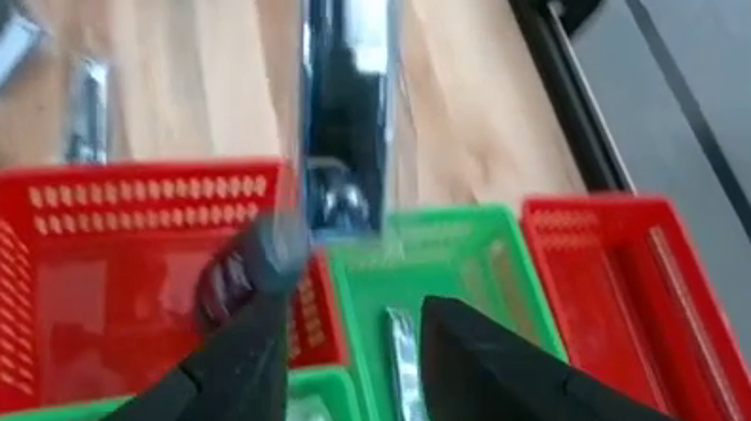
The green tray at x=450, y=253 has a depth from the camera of thirty-seven centimetres.
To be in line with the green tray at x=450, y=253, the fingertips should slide eight centimetres to the right.
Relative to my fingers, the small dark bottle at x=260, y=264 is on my left.
